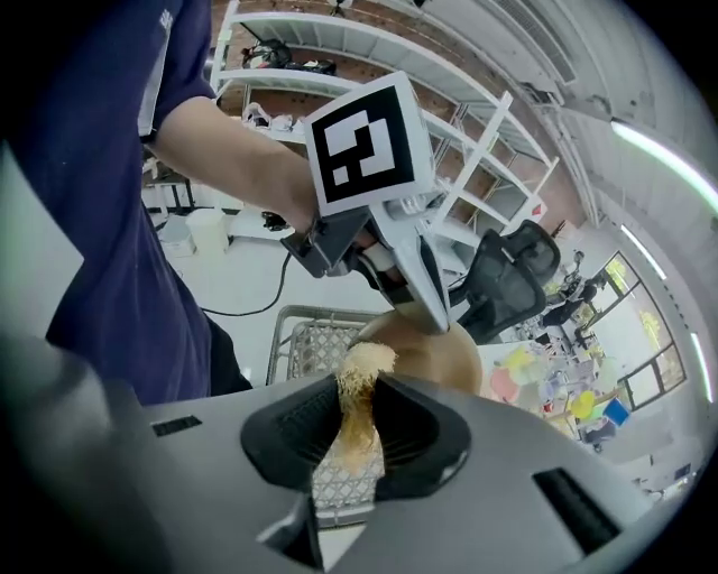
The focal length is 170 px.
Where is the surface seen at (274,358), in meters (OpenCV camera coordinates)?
(-0.216, 0.180, 0.365)

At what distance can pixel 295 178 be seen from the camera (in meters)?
0.113

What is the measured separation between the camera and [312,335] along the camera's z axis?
0.438m

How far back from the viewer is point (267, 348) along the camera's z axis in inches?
34.40

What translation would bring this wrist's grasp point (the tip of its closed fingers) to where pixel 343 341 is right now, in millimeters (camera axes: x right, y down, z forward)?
(-46, 107, 349)

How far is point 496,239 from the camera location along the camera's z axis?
0.647 metres

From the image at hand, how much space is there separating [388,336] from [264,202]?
16.0 cm

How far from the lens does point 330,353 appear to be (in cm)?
42.6

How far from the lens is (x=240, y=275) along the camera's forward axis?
1.067 meters

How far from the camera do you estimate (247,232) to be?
3.850ft

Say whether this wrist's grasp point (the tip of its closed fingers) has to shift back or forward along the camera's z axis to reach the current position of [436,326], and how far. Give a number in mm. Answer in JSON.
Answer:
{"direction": "forward", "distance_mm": 20}

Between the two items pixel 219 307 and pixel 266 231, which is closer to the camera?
pixel 219 307

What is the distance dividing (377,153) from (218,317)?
4.105 ft

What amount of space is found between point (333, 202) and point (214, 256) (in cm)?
152.6

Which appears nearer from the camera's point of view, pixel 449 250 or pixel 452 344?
pixel 452 344

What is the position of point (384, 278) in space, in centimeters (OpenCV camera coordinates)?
(1.5, -0.4, 12.2)

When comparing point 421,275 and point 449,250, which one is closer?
point 421,275

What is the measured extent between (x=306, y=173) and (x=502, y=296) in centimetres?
84.5

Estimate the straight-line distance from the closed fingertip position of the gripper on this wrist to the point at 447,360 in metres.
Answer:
0.086

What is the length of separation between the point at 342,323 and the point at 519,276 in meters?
0.695

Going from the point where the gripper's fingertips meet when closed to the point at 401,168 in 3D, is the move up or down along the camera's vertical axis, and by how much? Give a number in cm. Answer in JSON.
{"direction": "up", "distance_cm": 10.2}

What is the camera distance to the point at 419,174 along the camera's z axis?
0.062m

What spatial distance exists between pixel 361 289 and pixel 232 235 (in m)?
1.184

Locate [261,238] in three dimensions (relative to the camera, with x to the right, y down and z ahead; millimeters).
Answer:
(-865, -394, 1298)

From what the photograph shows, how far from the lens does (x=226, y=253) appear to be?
1.115 m

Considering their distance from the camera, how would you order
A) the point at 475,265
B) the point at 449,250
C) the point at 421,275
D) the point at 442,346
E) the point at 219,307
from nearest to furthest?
the point at 421,275
the point at 442,346
the point at 475,265
the point at 219,307
the point at 449,250

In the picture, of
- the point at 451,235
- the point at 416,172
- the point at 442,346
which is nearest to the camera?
the point at 416,172
